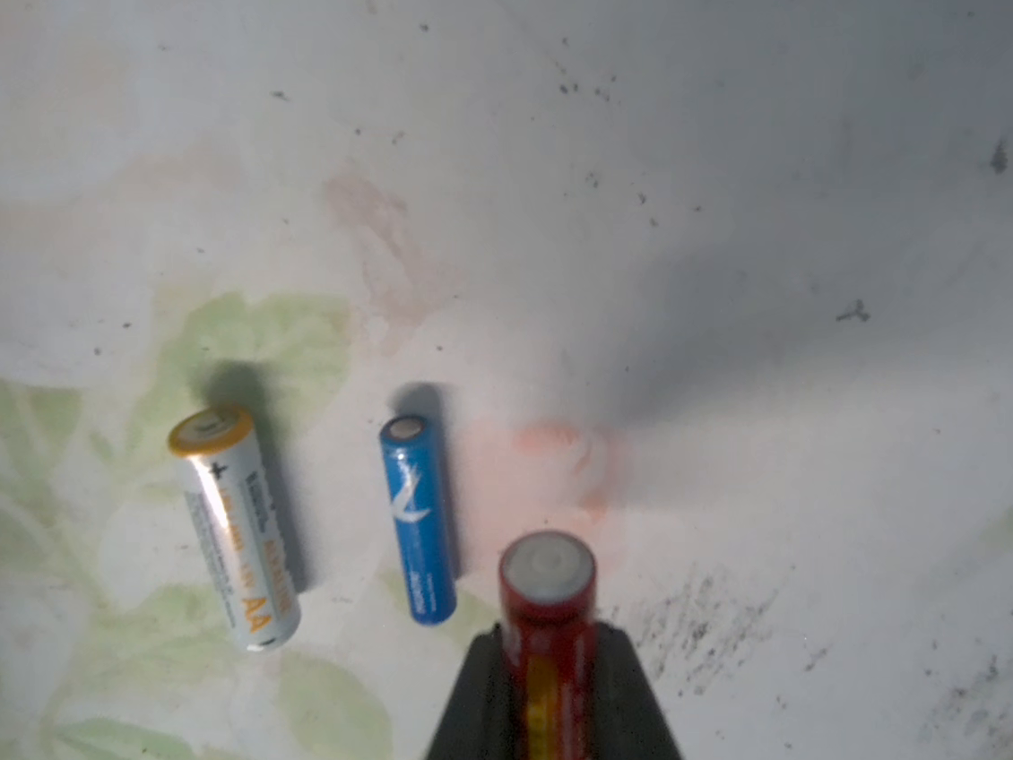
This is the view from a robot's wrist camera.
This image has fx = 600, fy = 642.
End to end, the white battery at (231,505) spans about 5.0 centimeters.
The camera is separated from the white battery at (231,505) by 11.2 centimeters.
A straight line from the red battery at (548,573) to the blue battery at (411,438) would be 4.0 centimeters long.
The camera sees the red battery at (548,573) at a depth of 8.3 centimeters.
